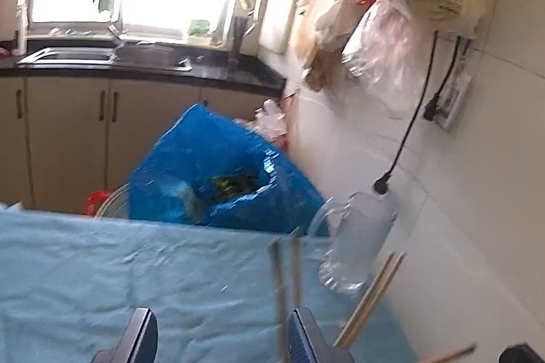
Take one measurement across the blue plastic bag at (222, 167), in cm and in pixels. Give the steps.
True size ≈ 39.0 cm
Edge pixels: (143, 160), (305, 175)
Size in pixels = sqrt((305 - 143)^2 + (175 - 160)^2) = 163 px
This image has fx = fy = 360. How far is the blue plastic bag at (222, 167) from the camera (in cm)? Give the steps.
Depth = focal length * true size / size in pixels = 360 * 39.0 / 163 = 86.1 cm
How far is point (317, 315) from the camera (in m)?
0.51
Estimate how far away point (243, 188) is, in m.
0.91
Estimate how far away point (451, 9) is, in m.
0.41
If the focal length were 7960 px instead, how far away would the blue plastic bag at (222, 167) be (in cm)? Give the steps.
Depth = focal length * true size / size in pixels = 7960 * 39.0 / 163 = 1904.5 cm
